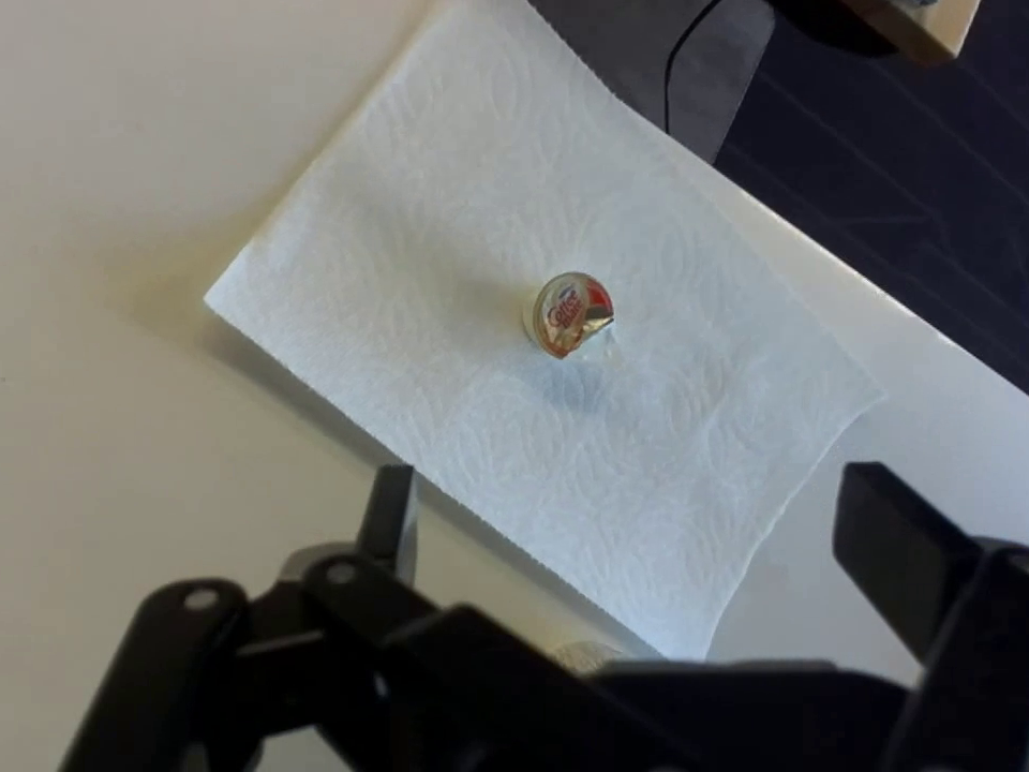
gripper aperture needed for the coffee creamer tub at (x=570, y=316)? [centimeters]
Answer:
3.6 centimeters
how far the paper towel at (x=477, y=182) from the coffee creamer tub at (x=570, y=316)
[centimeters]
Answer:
6.8 centimeters
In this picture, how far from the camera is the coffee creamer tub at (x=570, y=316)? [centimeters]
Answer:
31.6 centimeters
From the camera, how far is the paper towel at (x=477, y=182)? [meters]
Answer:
0.324 meters
